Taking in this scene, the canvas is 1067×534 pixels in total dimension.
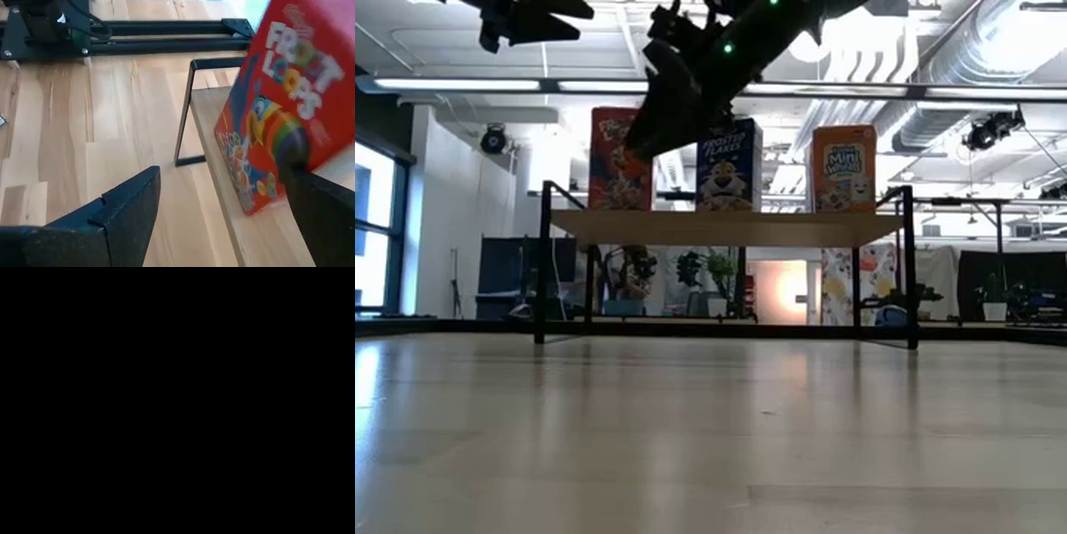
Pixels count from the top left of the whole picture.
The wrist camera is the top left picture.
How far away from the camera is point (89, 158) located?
1.091 ft

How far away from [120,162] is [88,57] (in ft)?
0.666

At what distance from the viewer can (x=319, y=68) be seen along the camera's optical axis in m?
0.085

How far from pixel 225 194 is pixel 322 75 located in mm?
107

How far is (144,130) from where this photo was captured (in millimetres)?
364

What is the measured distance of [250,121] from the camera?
0.134 m

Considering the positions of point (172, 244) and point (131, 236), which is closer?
point (131, 236)

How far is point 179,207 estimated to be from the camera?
0.306 metres

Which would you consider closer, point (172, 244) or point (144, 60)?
point (172, 244)

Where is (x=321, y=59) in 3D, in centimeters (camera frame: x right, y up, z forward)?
(5.4, 2.8, 8.4)

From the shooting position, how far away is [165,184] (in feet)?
1.055

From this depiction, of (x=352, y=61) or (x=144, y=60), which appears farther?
(x=144, y=60)

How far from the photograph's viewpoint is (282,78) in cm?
10.5

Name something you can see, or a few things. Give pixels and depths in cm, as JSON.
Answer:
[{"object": "light wooden shelf", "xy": [257, 237], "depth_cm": 15.1}, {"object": "red cardboard cereal box", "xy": [298, 111], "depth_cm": 9.8}]

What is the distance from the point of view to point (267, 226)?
15.5 cm

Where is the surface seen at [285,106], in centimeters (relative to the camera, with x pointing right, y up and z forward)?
(5.0, 1.2, 10.6)

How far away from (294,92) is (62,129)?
330 mm

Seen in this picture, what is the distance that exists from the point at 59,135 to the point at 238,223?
0.933 feet
